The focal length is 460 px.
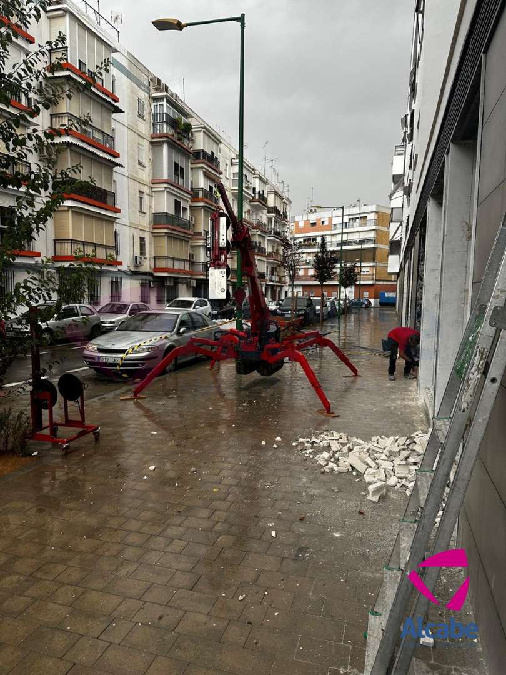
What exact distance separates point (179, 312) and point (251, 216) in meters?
50.4

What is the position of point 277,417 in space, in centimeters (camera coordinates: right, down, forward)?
(39, 128, 743)

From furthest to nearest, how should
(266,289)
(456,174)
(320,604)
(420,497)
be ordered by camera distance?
(266,289)
(456,174)
(320,604)
(420,497)

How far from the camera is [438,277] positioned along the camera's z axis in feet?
23.9

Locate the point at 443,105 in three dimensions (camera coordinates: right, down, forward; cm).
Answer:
(222, -271, 542)

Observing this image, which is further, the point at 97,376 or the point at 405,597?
the point at 97,376

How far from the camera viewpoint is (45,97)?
523 centimetres

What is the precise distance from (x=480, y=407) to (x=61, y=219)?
28.6 m

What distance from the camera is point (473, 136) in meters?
4.76

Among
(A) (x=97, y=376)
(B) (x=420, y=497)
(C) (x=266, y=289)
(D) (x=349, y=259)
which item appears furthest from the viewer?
(D) (x=349, y=259)

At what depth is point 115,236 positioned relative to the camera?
31.4m

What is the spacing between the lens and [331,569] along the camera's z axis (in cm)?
338

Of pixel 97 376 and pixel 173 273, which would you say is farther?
pixel 173 273

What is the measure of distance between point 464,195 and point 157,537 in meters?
4.55

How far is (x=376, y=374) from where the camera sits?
36.8 feet

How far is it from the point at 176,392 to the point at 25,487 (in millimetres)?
4566

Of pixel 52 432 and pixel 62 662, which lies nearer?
pixel 62 662

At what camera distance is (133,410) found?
25.6ft

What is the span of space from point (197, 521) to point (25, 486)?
1.96 meters

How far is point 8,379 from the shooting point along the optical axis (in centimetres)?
1080

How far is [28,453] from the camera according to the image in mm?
5617

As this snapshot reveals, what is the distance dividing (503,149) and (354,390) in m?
7.15

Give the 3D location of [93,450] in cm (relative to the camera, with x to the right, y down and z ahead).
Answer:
(-201, 143, 583)
